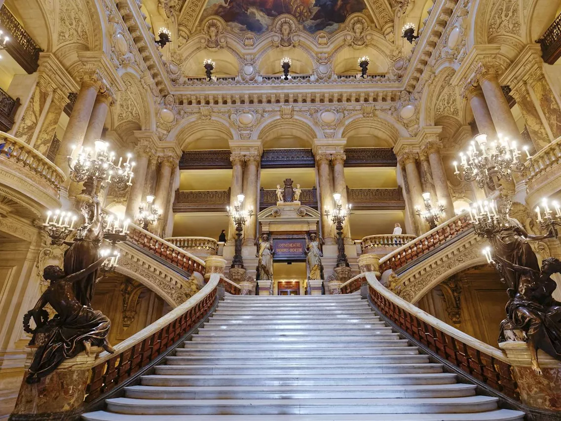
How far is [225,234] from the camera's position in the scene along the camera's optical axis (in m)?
16.4

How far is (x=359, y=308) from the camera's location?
7.41 meters

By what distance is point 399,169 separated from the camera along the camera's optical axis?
53.5 feet

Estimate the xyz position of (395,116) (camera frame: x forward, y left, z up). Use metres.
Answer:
(16.27, -6.30, 5.16)

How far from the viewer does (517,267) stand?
3.90m

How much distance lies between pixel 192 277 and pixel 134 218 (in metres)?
6.48

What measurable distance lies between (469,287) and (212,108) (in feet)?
49.5

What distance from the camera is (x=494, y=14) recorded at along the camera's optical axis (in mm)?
9956

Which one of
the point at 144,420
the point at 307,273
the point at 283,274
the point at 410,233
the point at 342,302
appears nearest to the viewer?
the point at 144,420

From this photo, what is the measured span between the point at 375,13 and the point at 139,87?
47.7 feet

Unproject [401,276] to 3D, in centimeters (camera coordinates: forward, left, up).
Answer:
(860, -350, -192)

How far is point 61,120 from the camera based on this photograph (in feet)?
42.8

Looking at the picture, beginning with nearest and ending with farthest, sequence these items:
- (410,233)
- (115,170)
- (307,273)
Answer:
1. (115,170)
2. (307,273)
3. (410,233)

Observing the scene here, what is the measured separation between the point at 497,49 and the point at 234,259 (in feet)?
39.4

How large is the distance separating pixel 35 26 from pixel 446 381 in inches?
564

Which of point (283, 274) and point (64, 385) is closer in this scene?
point (64, 385)

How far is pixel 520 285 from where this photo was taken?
390 centimetres

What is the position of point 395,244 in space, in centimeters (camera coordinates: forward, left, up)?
(1274, -496, -144)

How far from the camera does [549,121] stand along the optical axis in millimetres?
9292

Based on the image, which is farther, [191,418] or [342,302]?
[342,302]

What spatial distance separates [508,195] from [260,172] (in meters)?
12.0

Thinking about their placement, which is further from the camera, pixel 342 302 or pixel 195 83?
pixel 195 83

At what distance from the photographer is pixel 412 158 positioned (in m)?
15.4
